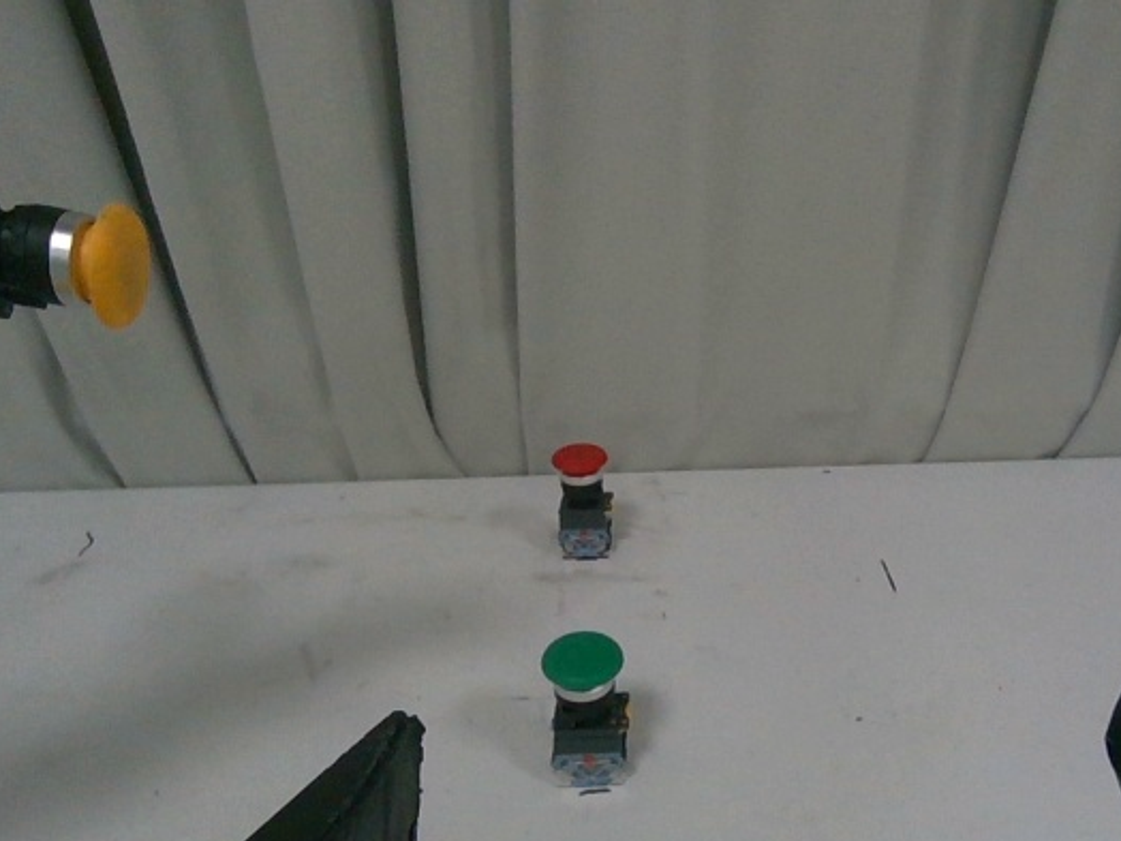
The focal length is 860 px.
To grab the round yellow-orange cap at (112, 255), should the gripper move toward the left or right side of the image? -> Left.
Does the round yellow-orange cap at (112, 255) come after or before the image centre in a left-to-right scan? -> Before.
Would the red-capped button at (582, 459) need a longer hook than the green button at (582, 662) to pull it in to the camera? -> Yes.
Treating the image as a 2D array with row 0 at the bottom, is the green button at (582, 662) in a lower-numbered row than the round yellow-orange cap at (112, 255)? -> Yes.
